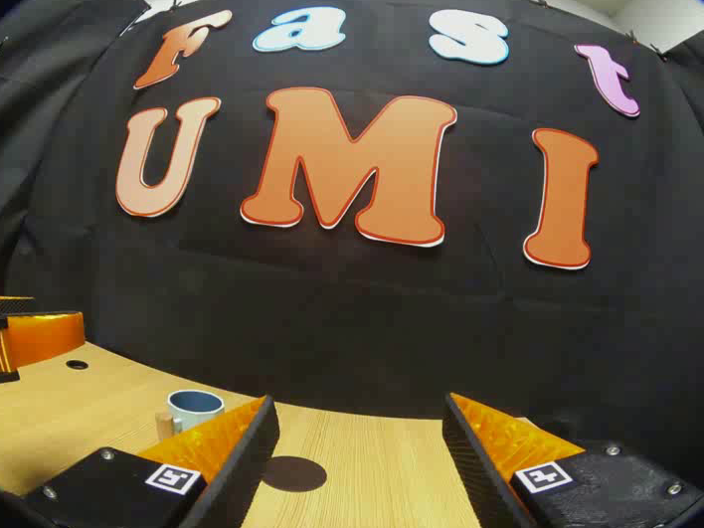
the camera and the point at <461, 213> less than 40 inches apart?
yes

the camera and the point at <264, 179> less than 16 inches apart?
no

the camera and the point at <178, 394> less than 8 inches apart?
no

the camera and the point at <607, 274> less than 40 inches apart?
yes

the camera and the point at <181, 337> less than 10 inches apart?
no

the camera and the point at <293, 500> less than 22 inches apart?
yes

